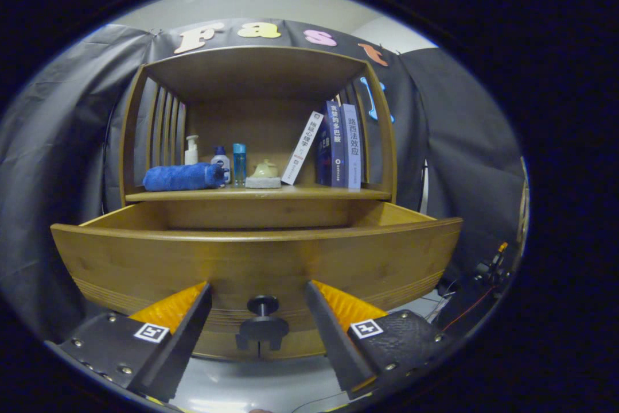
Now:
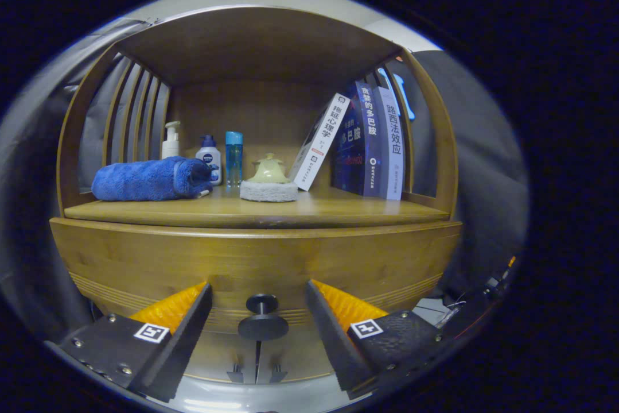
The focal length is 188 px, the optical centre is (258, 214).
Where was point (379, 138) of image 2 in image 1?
[343, 144]
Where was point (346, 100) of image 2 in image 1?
[320, 116]
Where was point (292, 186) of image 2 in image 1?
[276, 179]
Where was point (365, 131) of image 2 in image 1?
[331, 140]
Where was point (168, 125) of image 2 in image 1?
[189, 138]
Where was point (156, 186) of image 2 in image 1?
[194, 180]
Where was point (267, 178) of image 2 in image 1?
[261, 175]
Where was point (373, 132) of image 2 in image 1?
[338, 140]
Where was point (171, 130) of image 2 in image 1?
[191, 142]
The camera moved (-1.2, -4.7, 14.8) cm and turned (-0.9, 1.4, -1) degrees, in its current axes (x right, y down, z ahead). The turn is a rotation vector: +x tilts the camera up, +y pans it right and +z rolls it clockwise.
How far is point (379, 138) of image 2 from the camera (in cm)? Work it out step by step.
Match in image 1: (343, 144)
Lens distortion: too large to triangulate
Depth ≈ 25.7 cm
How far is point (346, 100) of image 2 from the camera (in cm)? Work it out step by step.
Match in image 1: (320, 116)
Lens distortion: too large to triangulate
Depth ≈ 28.0 cm
